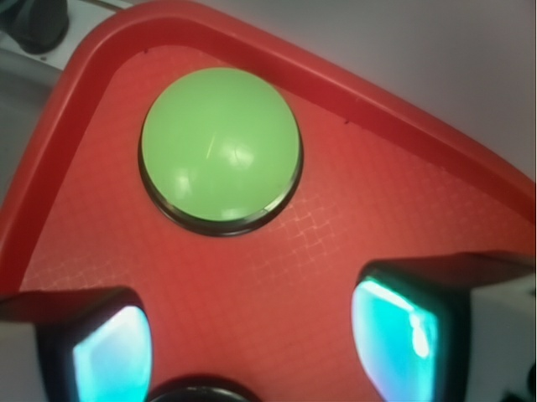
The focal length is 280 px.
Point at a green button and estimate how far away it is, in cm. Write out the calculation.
Pixel: (220, 146)
Edges: (139, 151), (301, 151)
Size in pixels = 301 − 139 = 162 px
Physical size ≈ 7.1 cm
Distance from the camera = focal length × physical size ÷ size in pixels = 280 × 7.1 ÷ 162 = 12.3 cm
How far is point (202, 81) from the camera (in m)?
0.120
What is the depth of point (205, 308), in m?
0.150
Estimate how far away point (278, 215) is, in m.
0.155
